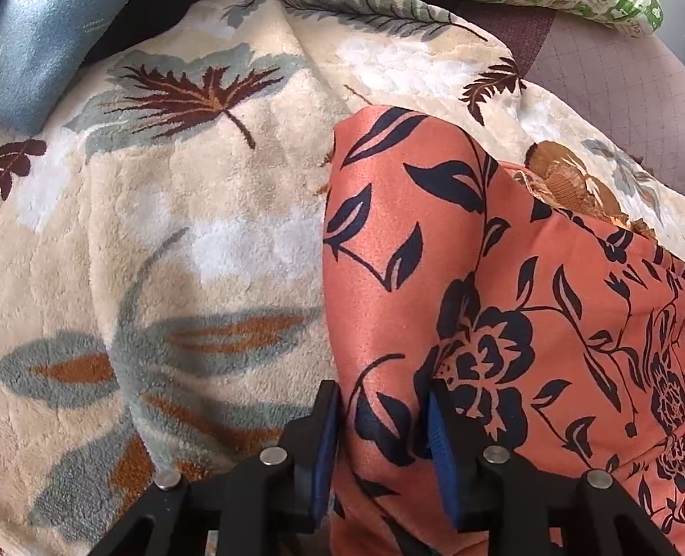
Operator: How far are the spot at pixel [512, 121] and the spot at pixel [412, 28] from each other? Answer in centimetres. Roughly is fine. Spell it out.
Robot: Thirteen centimetres
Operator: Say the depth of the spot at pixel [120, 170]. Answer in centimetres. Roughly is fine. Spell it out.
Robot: Fourteen centimetres
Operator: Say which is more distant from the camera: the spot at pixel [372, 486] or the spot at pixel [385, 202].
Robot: The spot at pixel [385, 202]
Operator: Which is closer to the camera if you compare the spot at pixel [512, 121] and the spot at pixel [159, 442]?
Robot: The spot at pixel [159, 442]
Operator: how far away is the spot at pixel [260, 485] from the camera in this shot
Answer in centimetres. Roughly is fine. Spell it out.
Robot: Six centimetres
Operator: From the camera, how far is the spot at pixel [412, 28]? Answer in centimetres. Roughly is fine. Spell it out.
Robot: Twenty-seven centimetres
